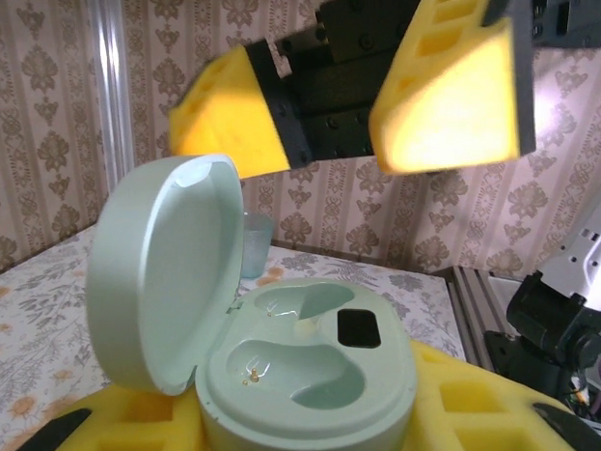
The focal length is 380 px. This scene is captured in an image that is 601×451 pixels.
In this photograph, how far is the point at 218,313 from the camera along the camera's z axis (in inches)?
3.33

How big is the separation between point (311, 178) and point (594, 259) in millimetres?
484

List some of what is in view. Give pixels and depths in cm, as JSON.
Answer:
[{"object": "case", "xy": [310, 356], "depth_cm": 6.9}]

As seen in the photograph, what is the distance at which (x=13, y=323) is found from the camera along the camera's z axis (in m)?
0.488

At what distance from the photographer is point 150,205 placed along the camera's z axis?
0.052 metres

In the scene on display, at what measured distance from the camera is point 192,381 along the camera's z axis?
2.58 inches

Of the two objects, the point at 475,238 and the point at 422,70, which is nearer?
the point at 422,70

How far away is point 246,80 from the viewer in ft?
0.520

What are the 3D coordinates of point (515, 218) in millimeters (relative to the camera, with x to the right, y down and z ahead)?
(402, -13, 695)

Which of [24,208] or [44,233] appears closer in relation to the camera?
[24,208]

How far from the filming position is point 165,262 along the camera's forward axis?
0.069 m

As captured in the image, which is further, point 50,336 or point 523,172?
point 523,172

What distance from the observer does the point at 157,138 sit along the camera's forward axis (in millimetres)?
789

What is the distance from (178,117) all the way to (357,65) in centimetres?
7.8

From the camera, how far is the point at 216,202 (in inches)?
3.51

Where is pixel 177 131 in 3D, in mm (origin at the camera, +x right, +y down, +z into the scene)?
(-45, -35, 139)

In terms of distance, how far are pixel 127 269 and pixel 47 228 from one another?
0.765 meters

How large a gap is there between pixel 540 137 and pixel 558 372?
1.314 ft
